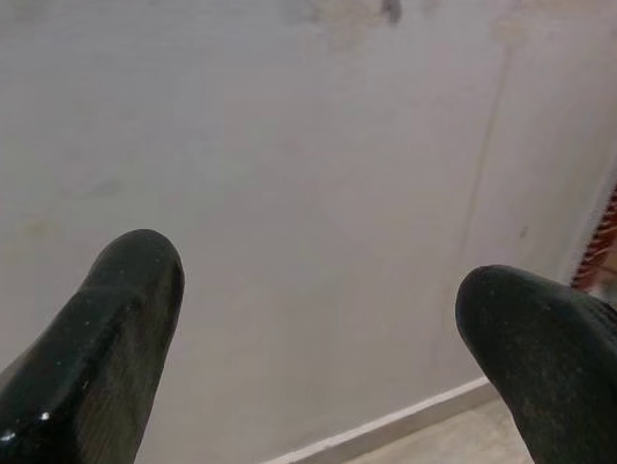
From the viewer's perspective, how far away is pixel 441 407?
973mm

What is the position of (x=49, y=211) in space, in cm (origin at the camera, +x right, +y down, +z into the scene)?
(-24.1, -1.9, 43.1)

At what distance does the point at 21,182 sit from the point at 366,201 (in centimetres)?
38.0

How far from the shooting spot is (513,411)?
88 mm

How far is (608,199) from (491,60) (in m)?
0.43

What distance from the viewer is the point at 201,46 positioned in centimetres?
42.3

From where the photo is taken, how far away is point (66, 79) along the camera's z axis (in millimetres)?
385

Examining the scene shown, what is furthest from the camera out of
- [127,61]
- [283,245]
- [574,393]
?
[283,245]

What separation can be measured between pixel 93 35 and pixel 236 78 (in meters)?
0.13

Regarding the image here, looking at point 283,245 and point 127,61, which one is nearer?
point 127,61

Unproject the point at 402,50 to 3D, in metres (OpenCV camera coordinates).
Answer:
(0.101, -0.196, 0.518)

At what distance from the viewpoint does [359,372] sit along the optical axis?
0.80 meters

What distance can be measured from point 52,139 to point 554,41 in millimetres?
592

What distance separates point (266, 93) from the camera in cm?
47.3

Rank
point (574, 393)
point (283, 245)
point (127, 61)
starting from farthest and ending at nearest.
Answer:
point (283, 245) → point (127, 61) → point (574, 393)

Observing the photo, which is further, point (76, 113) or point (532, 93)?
point (532, 93)

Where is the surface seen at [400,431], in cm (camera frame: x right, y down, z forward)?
(18.5, 40.3, 94.5)

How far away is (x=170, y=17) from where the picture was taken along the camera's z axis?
1.311 feet

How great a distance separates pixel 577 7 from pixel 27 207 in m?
0.66

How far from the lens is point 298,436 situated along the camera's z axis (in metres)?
0.82

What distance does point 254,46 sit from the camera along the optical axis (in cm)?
44.4

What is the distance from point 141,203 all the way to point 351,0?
0.940 feet
